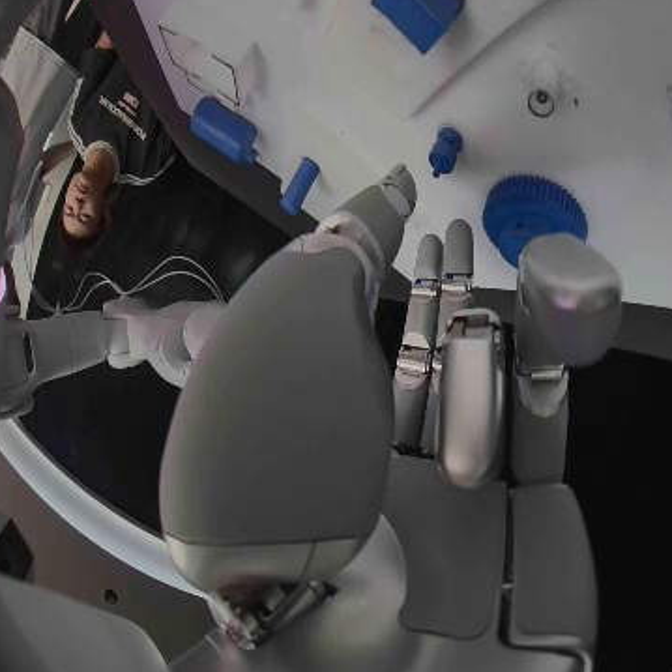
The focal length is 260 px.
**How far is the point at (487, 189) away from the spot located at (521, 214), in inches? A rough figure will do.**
1 in.

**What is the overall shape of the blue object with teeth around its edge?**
Round, like a disc

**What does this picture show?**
A grey robotic hand reaches toward a white table holding several blue parts, while a person in a dark shirt appears upside down at the upper left.

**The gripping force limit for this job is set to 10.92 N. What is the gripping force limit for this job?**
10.92 N

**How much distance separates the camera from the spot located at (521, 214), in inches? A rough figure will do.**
4 in.

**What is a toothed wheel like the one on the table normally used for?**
It meshes with other toothed parts to pass on turning motion.

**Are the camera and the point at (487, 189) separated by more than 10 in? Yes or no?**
No.

